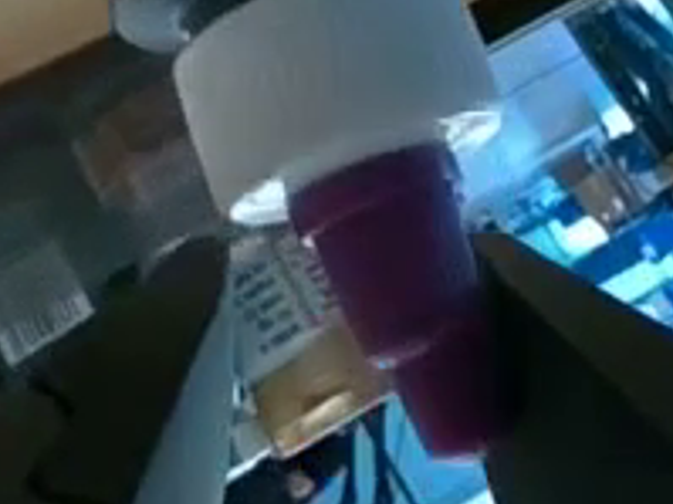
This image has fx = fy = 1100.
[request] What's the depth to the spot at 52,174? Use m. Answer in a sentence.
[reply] The spot at 52,174 is at a depth of 0.271 m.
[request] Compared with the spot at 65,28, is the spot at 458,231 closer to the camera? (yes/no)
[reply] yes
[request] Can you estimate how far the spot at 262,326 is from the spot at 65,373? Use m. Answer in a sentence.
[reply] The spot at 65,373 and the spot at 262,326 sit about 0.258 m from each other.
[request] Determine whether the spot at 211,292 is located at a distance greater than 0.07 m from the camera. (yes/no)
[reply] yes
